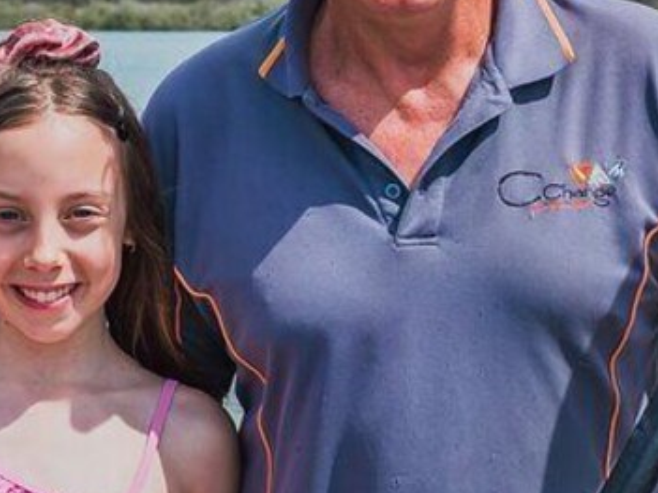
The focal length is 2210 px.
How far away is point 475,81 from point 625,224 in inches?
11.5

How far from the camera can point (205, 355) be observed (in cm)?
315

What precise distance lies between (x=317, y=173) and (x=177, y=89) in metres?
0.28

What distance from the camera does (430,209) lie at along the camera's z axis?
2.93 m

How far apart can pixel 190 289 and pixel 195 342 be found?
105 mm

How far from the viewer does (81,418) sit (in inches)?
124

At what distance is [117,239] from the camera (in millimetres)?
3101

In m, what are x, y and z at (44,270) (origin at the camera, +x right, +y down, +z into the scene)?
(-0.39, 0.03, 3.06)

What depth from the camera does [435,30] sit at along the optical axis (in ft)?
9.97

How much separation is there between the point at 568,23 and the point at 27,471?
980mm

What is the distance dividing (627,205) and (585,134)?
0.12 metres

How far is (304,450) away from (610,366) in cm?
42

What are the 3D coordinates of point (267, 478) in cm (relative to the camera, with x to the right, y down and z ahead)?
(-8, 32, 303)

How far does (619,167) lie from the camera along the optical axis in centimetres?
294

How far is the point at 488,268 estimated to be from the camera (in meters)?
2.88

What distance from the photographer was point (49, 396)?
318 centimetres

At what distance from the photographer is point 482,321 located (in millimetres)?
2880

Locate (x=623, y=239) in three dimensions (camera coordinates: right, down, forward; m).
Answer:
(0.39, -0.01, 2.92)
